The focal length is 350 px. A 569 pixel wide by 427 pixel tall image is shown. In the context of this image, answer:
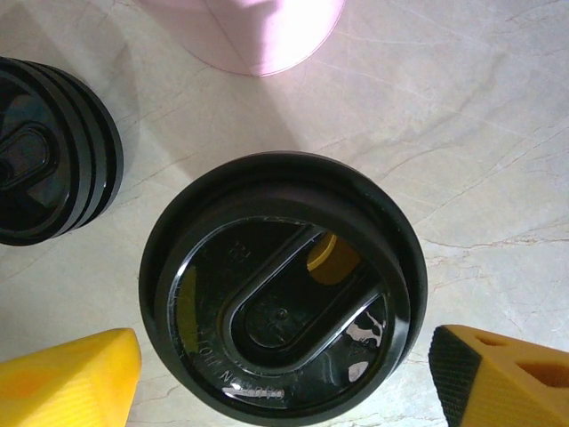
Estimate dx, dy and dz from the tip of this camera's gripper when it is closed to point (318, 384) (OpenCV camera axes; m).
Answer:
(0.010, 0.014, 0.008)

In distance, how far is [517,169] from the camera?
0.674 feet

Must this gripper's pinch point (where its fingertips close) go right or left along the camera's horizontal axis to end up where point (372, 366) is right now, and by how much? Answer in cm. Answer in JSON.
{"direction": "right", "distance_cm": 2.5}

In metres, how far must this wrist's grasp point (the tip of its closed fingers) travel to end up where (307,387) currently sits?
0.019

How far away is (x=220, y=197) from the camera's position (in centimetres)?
9.6

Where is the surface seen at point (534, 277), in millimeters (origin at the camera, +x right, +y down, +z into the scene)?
(161, 39, 219)

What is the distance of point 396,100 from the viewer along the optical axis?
0.651ft

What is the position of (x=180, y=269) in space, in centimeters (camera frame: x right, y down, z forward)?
(-2.6, 1.4, 9.3)

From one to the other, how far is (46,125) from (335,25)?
0.160 meters

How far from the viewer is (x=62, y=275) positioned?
226 mm

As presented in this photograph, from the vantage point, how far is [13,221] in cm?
18.0

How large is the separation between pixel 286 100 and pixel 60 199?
0.133 m

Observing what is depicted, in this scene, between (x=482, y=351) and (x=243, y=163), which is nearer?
(x=482, y=351)

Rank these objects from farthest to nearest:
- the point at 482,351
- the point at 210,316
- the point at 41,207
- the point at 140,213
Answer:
the point at 140,213
the point at 41,207
the point at 210,316
the point at 482,351

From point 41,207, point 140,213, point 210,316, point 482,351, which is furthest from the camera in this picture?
point 140,213

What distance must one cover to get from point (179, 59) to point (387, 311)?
6.93 inches

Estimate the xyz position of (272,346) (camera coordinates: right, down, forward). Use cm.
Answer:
(-0.2, 3.8, 10.0)

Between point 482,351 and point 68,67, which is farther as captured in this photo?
point 68,67

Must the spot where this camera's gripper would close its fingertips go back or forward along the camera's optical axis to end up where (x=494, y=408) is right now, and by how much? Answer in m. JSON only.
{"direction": "back", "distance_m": 0.026}

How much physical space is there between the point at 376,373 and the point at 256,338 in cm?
3.6

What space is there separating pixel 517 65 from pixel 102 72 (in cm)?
23.5

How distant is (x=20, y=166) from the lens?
183 mm

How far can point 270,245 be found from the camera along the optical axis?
92 mm

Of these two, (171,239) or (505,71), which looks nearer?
(171,239)

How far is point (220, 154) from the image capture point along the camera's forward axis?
20.7cm

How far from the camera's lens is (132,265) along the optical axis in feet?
0.733

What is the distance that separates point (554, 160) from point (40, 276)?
0.327 m
